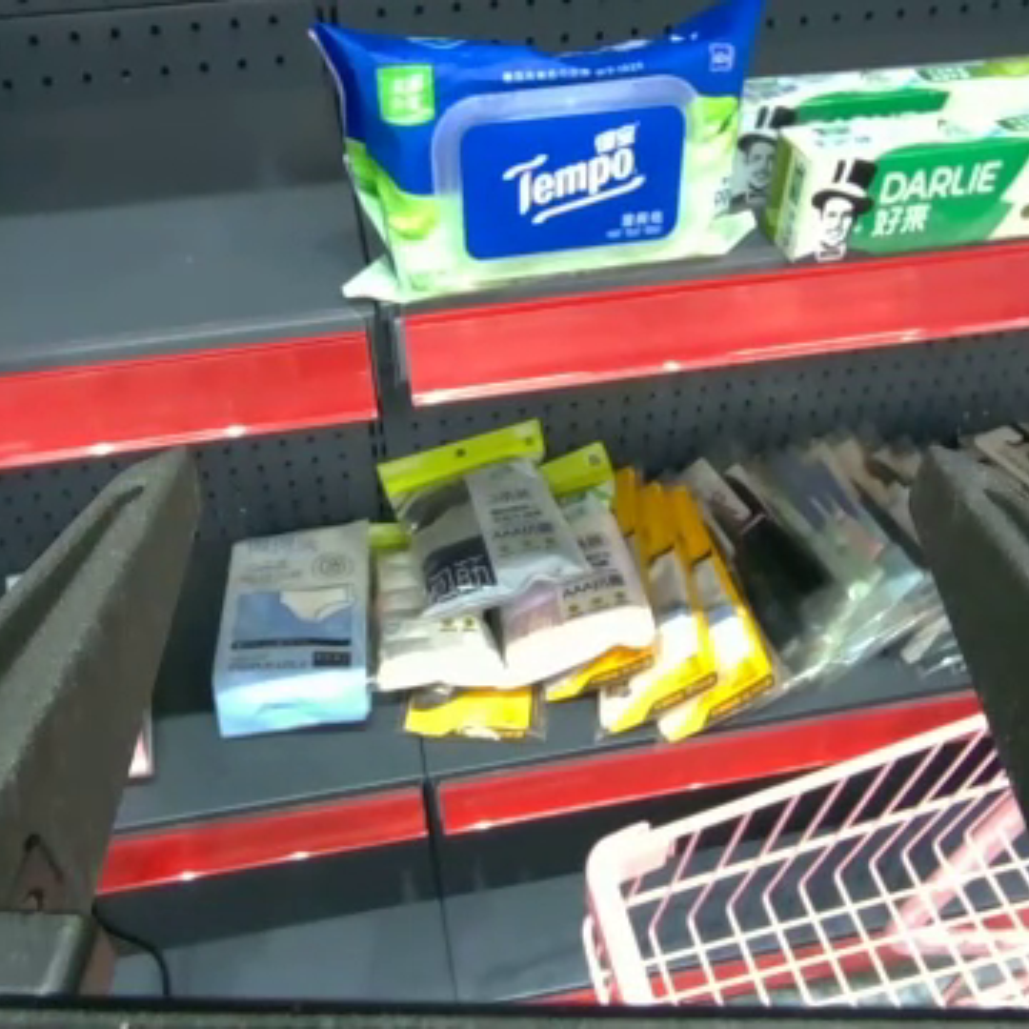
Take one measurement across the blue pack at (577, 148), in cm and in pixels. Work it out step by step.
Real span ≈ 16.6 cm
Edges: (348, 162), (733, 140)
Apparent span = √((733 - 348)² + (162 - 140)²) = 386 px
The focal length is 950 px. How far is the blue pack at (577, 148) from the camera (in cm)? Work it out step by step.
Distance = focal length · real span / apparent span = 950 · 16.6 / 386 = 40.9 cm
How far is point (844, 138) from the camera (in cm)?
42.9
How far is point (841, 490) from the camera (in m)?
0.90
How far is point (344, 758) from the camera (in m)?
0.74
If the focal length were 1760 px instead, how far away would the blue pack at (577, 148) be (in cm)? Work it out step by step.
Distance = focal length · real span / apparent span = 1760 · 16.6 / 386 = 75.7 cm
